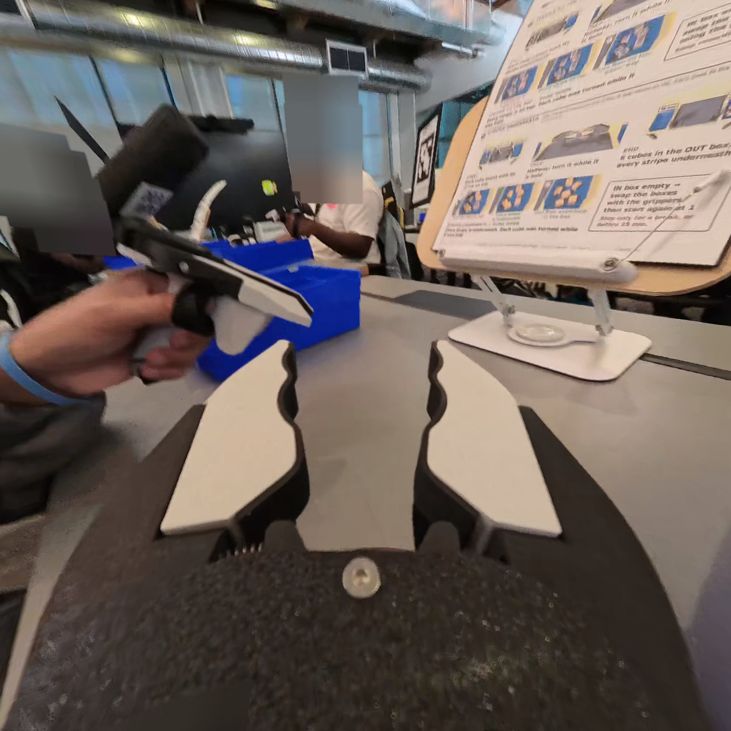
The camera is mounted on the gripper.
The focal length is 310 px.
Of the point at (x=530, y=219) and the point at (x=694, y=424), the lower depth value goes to the point at (x=694, y=424).
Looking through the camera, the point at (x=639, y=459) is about 242 mm away.
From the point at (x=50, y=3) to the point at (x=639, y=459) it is 5244 mm.
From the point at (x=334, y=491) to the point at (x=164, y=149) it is 273 mm.
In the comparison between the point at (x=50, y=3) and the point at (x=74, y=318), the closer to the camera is the point at (x=74, y=318).
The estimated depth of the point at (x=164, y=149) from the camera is 208 mm.
